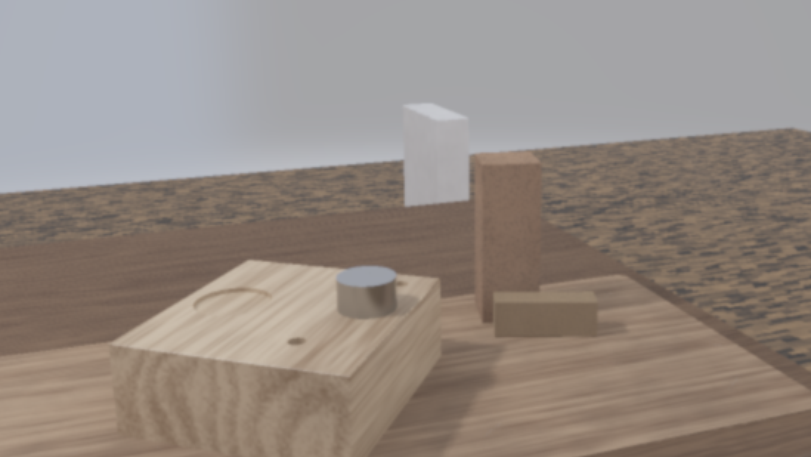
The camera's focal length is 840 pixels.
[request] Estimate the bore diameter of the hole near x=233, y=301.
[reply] 5.0 cm
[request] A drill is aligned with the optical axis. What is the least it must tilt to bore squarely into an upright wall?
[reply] 16°
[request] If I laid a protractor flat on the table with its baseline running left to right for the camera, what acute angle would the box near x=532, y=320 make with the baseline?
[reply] 4°
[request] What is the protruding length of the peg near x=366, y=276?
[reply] 2.1 cm
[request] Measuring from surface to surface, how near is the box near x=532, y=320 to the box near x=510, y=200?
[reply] 0.7 cm
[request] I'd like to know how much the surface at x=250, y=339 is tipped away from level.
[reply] 0°
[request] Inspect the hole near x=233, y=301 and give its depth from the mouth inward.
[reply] 0.3 cm
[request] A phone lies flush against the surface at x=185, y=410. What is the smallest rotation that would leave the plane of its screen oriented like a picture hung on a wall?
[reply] 0°
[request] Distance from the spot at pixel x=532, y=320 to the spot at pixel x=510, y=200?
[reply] 9.0 cm
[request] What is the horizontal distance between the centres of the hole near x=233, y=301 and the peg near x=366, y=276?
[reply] 8.9 cm
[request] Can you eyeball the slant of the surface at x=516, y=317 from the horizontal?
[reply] 90°
